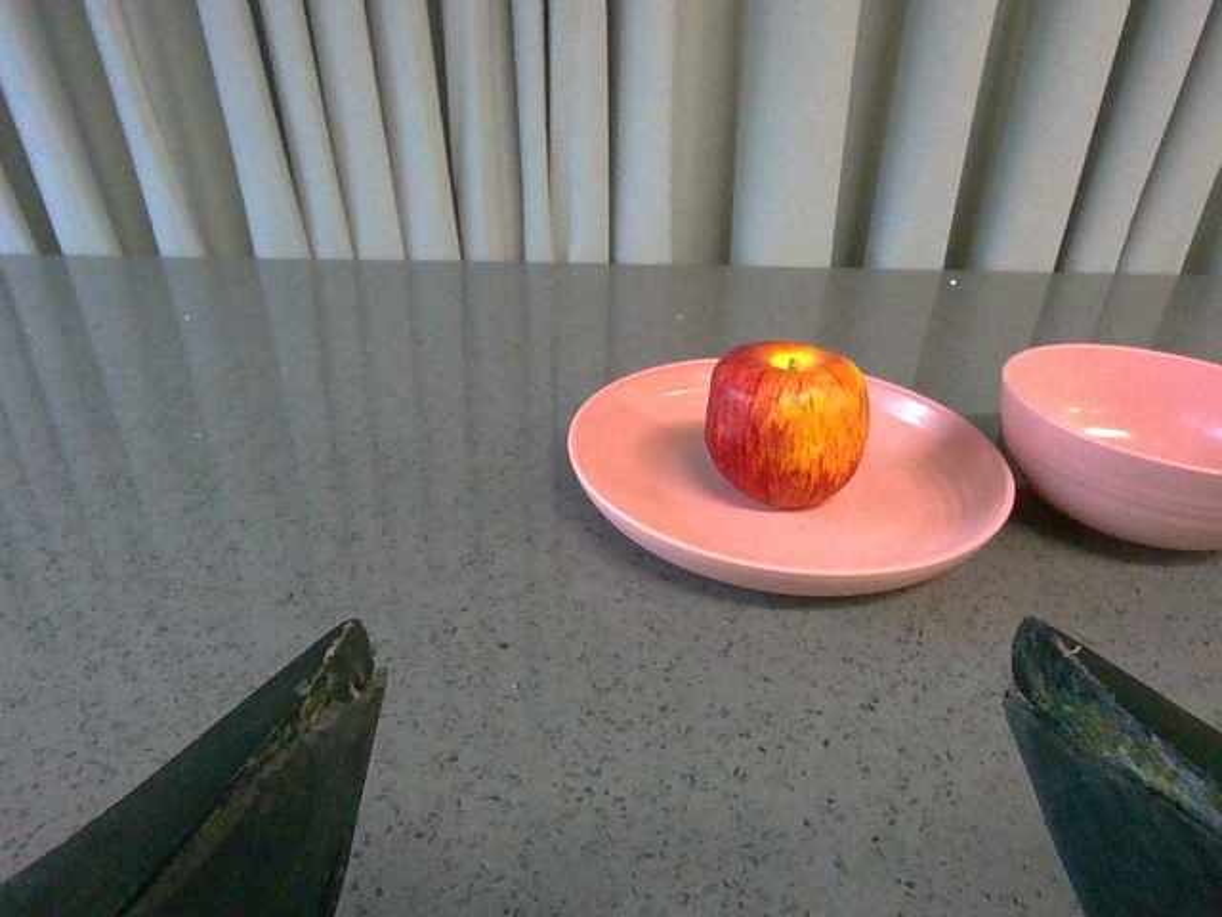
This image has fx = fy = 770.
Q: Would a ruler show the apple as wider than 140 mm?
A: No
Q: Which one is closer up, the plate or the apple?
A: apple
